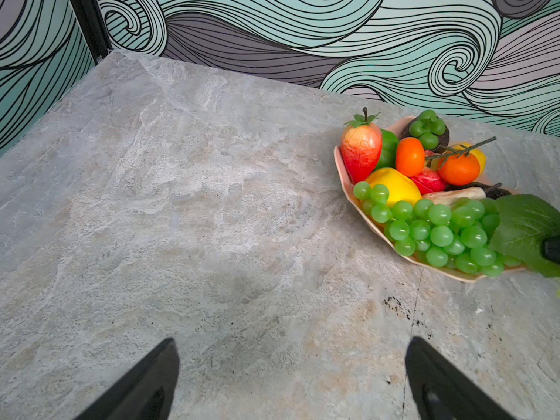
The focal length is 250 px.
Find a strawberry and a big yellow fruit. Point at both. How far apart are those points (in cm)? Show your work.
Strawberry: pixel (362, 140), depth ≈ 28.7 cm
Big yellow fruit: pixel (404, 191), depth ≈ 27.5 cm
Difference in the image plane ≈ 7.0 cm
Depth difference = 28.7 - 27.5 = 1.2 cm
Straight-line distance = sqrt(difference in the image plane^2 + depth difference^2) = sqrt(7.0^2 + 1.2^2) = 7.1 cm
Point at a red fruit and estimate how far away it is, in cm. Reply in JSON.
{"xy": [428, 180], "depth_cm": 31.2}
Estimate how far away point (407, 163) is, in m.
0.290
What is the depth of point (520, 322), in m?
0.293
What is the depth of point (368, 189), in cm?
26.0
